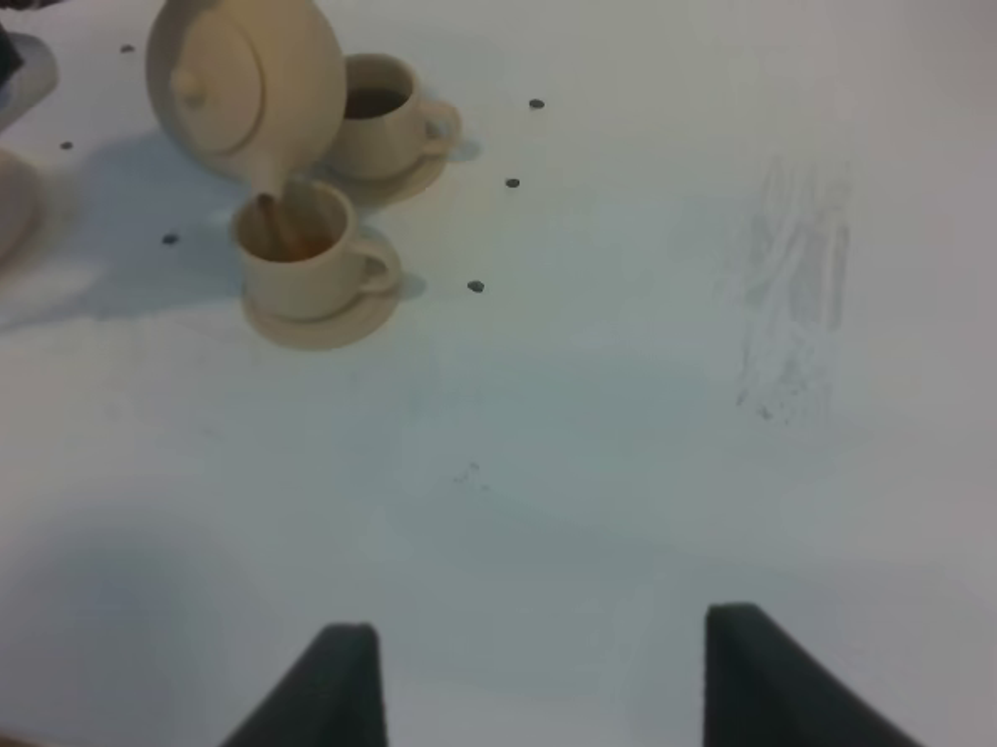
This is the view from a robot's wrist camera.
After going 400 millimeters forward, am I still short of the teapot at (238, 76)? Yes or no?
no
For the teapot at (238, 76), what's the left/right correction for the gripper in millimetres? Number only. Count right as positive.
-101
How far up or down in the gripper frame must the TCP shift to be aligned with the teapot at (238, 76) in millimetres? Number only. Use signs: + is up.
+43
